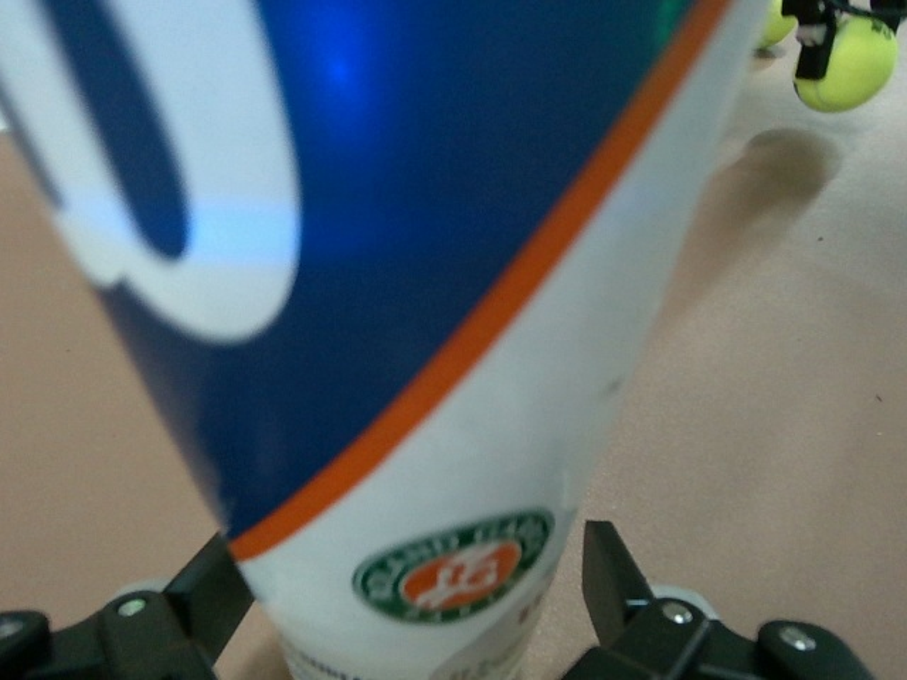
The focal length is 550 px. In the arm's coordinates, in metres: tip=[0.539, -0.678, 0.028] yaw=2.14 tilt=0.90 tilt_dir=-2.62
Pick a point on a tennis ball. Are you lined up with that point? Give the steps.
Tennis ball: pixel (865, 53)
Spot straight below the gripper: (423, 594)
Gap right in the image: about 0.288 m
Gap up in the image: about 0.325 m
Image right, in the arm's axes = (cos(yaw), sin(yaw)) = (cos(2.14), sin(2.14)) = (-0.539, 0.842)
Image up, in the arm's axes = (-sin(yaw), cos(yaw)) = (-0.842, -0.539)
Move = gap right * image right + gap up * image up = 0.288 * (-0.539, 0.842) + 0.325 * (-0.842, -0.539) = (-0.429, 0.067) m
Target = tip + move = (0.539, -0.678) + (-0.429, 0.067) = (0.110, -0.611) m
Distance to move = sqrt((-0.429)^2 + 0.067^2) = 0.434 m
Lined up (within 0.02 m)? 0.434 >= 0.02, so no
